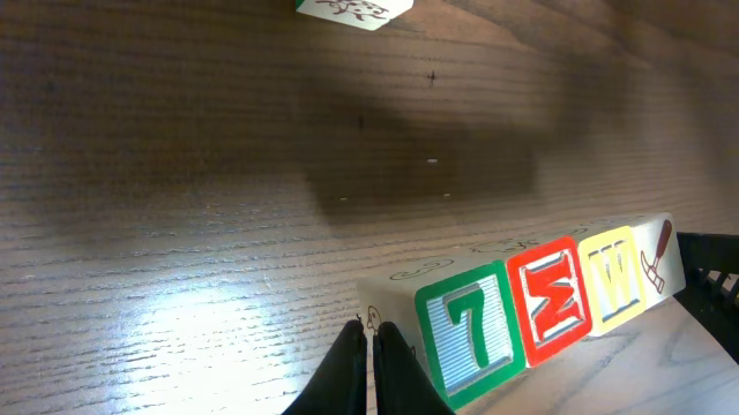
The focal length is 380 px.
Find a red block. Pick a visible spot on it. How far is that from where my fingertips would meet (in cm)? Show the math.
Where the fingertips would meet: pixel (368, 340), depth ≈ 9.5 cm
Red block: pixel (545, 274), depth ≈ 10.0 cm
Forward = object depth - fingertip depth = 10.0 - 9.5 = 0.5 cm
Right of the fingertips ≈ 4.8 cm
Down from the fingertips ≈ -1.6 cm
Distance = sqrt(forward^2 + right^2 + down^2) = sqrt(0.5^2 + 4.8^2 + (-1.6)^2) = 5.1 cm
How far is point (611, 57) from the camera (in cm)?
21.1
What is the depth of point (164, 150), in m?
0.120
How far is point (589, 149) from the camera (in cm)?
21.6
